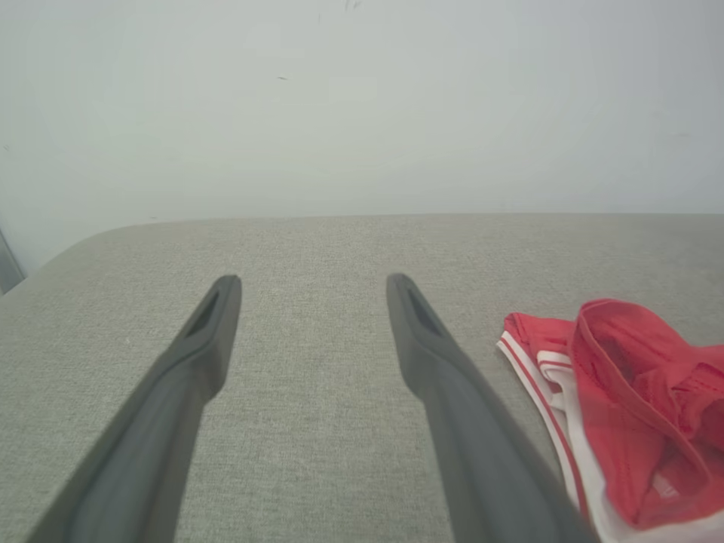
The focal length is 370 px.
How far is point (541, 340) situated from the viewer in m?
0.253

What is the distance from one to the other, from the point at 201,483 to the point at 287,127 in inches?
21.13

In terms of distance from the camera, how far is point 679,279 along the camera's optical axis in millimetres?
350

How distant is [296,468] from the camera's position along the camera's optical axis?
20.2cm

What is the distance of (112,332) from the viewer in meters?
0.285

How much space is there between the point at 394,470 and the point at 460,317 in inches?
5.40

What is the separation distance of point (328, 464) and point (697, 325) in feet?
0.981

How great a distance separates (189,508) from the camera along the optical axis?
18.3 cm

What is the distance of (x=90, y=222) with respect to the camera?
26.65 inches

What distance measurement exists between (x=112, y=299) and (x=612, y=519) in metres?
0.391

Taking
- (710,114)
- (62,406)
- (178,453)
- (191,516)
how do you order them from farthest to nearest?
(710,114), (62,406), (191,516), (178,453)

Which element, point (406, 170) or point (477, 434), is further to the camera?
point (406, 170)

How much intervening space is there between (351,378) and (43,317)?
0.294 meters

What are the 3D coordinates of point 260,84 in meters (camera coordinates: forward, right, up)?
(0.561, -0.160, 0.298)

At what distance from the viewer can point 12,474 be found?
190 millimetres

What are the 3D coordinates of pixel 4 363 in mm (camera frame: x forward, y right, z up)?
(261, -284, -74)

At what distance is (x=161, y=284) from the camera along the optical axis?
34.4 cm

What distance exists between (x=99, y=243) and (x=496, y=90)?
2.021ft

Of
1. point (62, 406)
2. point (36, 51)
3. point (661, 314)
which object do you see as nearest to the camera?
point (62, 406)

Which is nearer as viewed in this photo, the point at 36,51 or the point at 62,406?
the point at 62,406

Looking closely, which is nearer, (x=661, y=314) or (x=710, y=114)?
(x=661, y=314)

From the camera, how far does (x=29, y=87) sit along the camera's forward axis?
54.7cm

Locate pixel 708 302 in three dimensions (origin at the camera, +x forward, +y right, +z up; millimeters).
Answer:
(322, 290, -26)
